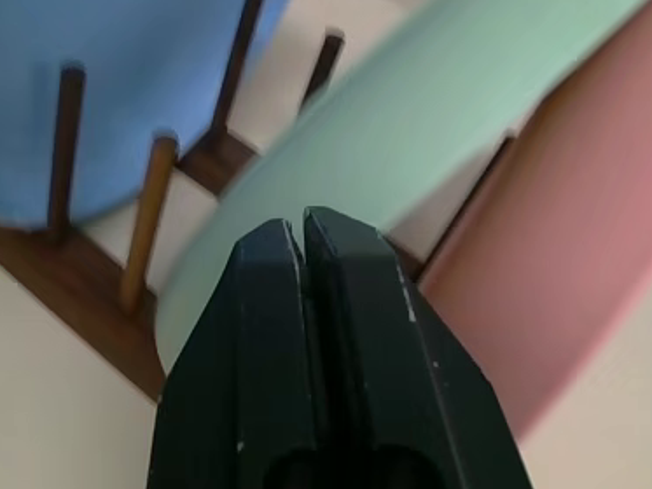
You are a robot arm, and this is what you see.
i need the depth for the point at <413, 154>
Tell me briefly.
The depth is 11.2 centimeters.

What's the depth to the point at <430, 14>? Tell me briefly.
The depth is 12.9 centimeters.

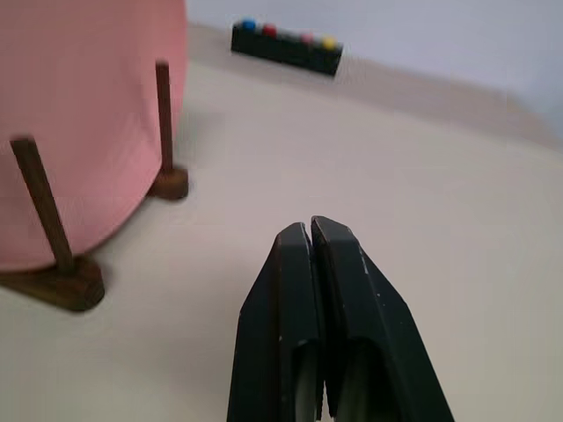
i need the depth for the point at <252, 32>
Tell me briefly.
The depth is 50.2 centimeters.

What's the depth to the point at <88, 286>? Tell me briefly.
The depth is 17.9 centimeters.

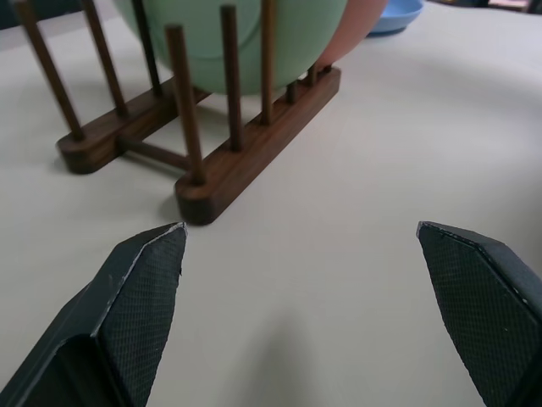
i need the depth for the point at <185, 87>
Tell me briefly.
The depth is 15.8 centimeters.

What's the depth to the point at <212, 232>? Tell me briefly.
The depth is 19.9 centimeters.

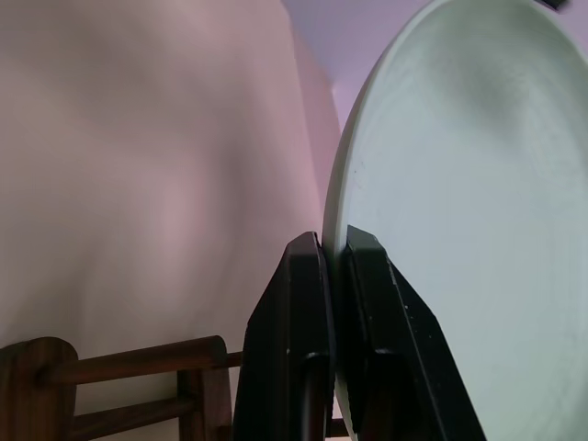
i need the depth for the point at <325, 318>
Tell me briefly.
The depth is 6.3 centimeters.

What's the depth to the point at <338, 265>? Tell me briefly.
The depth is 7.8 centimeters.

